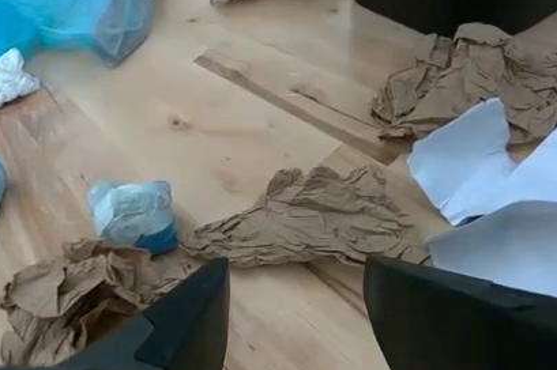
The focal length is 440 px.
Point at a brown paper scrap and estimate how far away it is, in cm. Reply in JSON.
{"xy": [324, 215], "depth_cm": 21.1}
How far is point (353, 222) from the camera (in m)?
0.205
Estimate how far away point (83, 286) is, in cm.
20.0
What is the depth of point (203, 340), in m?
0.076
